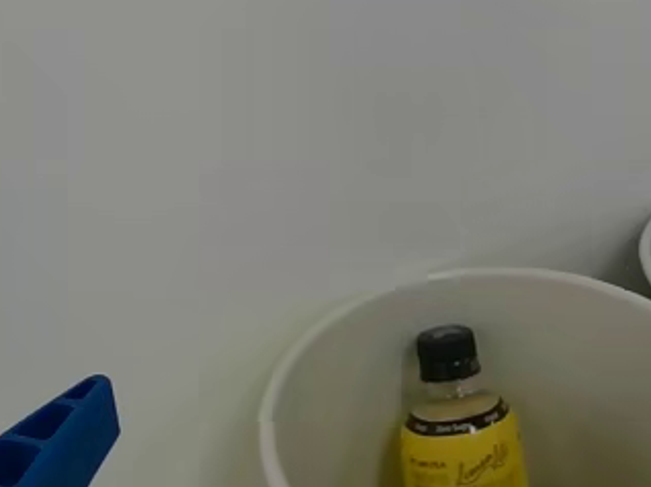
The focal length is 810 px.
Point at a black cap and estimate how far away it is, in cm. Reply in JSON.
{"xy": [449, 352], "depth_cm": 39.9}
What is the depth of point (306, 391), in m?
0.367
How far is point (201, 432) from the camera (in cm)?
38.8
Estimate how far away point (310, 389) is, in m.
0.371
